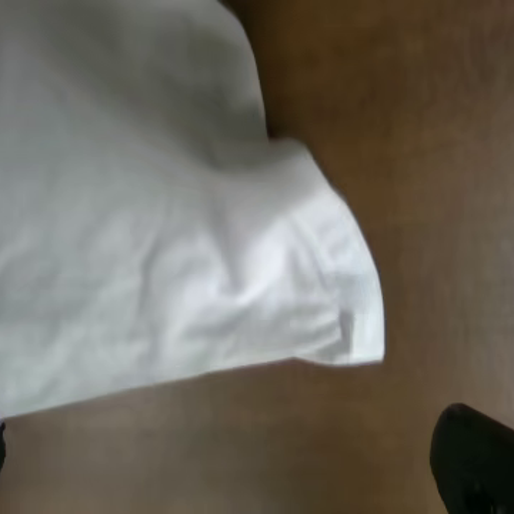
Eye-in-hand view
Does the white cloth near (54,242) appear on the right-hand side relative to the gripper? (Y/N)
N
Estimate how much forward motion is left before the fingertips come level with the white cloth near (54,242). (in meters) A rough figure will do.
0.12m
